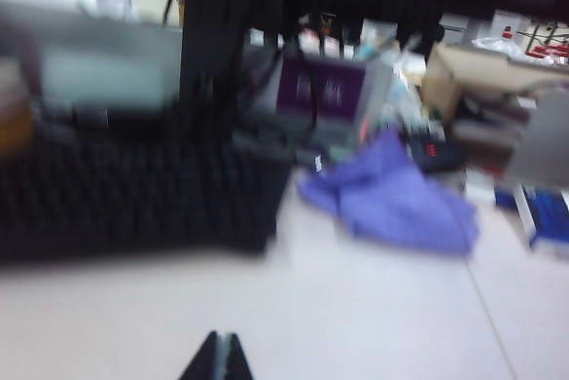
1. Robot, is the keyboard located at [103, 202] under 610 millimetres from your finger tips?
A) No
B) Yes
B)
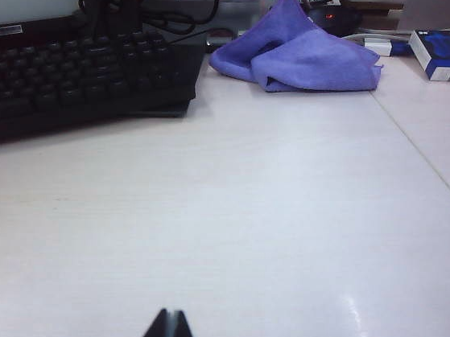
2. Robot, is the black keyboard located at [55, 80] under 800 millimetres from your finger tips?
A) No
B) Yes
B)
